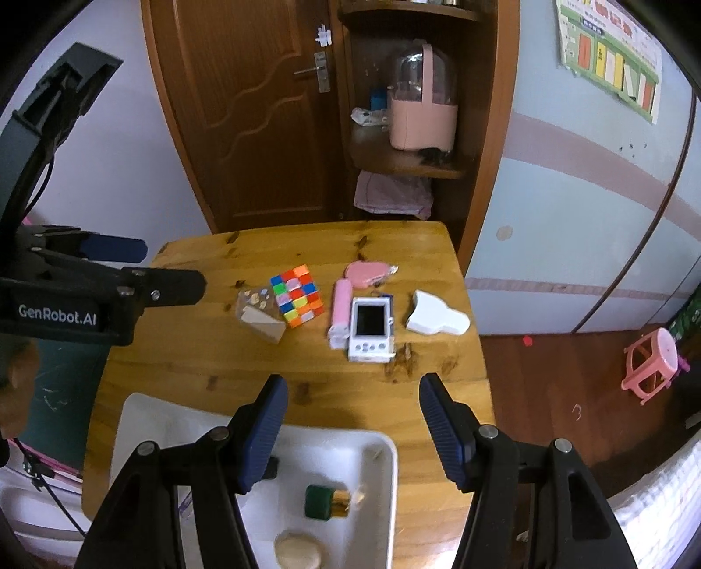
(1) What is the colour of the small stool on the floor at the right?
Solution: The small stool is pink.
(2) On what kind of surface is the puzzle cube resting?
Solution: A wooden tabletop
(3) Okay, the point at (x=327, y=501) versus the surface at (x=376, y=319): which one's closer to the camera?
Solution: The point at (x=327, y=501)
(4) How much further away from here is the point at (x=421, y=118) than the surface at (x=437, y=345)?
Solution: Around 19.3 cm
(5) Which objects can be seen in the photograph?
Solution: A puzzle cube, a small device with a dark screen, several pink items, a white object with a rounded end, a bin holding a few items, a stool and black gripper parts are visible.
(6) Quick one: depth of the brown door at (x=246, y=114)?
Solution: Around 90.1 cm
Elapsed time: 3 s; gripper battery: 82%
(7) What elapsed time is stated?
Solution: 3 s
